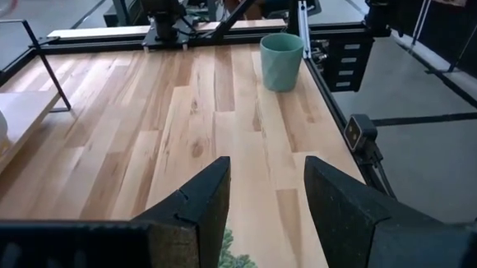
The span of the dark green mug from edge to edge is 8cm.
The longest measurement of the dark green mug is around 12cm.
